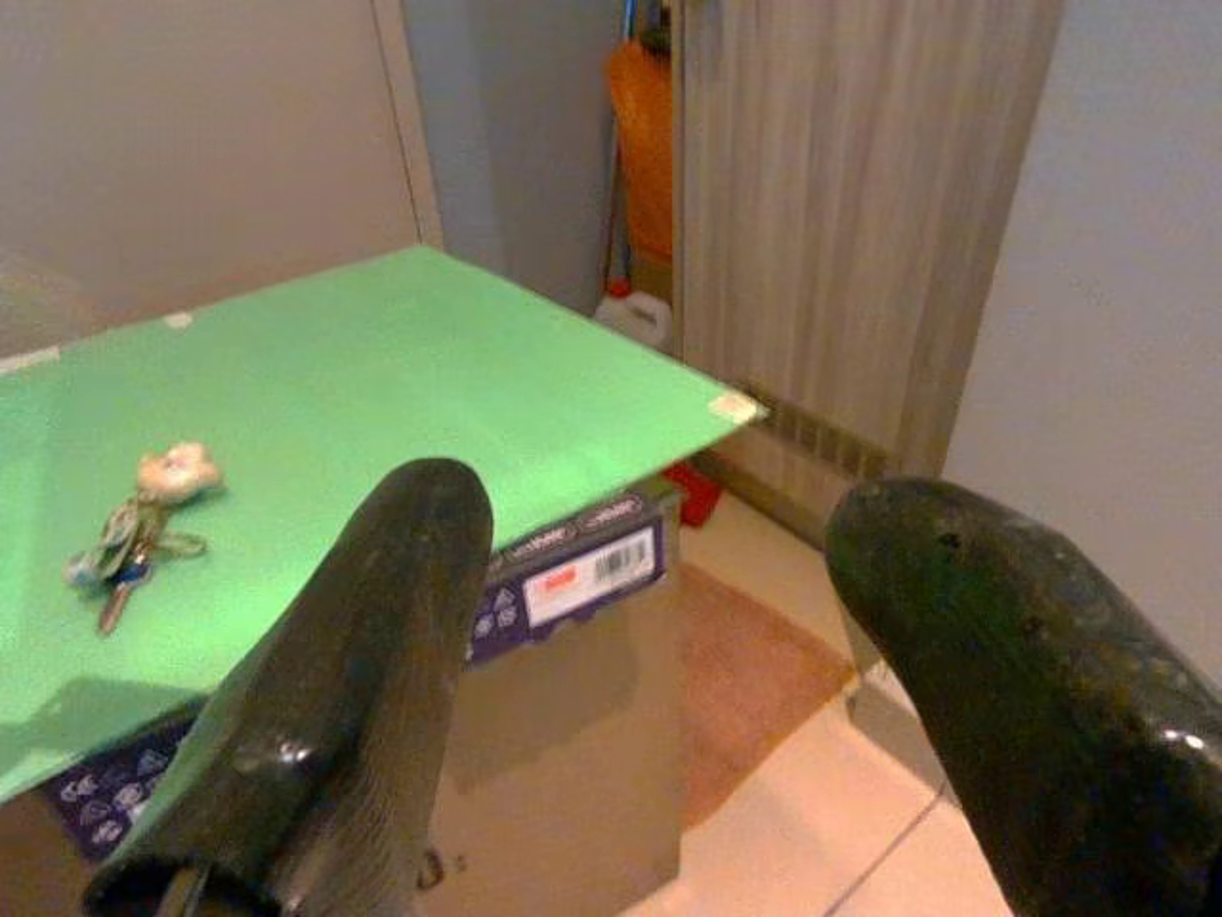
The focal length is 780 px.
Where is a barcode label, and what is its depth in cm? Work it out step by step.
Pixel: (575, 583)
Endpoints: (528, 604), (654, 549)
Apparent span = sqrt((654 - 528)^2 + (604 - 549)^2) = 137 px
True span: about 7.6 cm
Distance from the camera = focal length * true span / apparent span = 780 * 7.6 / 137 = 43.3 cm
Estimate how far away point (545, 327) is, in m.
0.585
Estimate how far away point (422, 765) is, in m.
0.074
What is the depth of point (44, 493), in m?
0.394
